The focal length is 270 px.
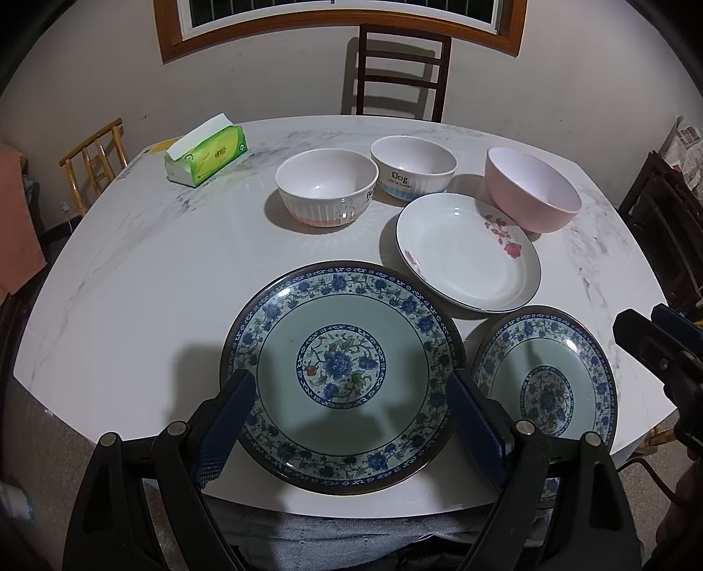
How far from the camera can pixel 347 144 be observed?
43.8 centimetres

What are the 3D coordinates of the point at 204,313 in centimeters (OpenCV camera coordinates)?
(-14.7, 1.5, 24.6)

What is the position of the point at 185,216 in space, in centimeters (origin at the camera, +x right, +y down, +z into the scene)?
(-24.2, -12.1, 33.2)

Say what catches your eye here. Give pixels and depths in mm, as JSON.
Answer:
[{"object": "marble table", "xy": [132, 281], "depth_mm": 269}]

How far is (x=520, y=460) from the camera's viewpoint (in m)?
0.054

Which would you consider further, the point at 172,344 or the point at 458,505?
the point at 172,344

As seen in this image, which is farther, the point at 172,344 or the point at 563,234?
the point at 563,234

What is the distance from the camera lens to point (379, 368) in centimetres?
21.5

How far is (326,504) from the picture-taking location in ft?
0.524

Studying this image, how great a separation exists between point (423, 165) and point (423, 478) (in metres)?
0.384

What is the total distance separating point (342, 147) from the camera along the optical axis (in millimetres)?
430

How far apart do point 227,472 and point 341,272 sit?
0.670 ft

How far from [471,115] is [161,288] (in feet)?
4.370

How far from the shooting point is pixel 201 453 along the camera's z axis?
0.198ft

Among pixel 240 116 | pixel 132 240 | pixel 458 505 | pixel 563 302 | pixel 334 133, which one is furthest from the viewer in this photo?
pixel 240 116

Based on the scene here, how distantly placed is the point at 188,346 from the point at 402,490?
229 mm

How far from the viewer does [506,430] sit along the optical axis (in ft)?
0.219

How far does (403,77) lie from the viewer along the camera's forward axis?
0.833 meters
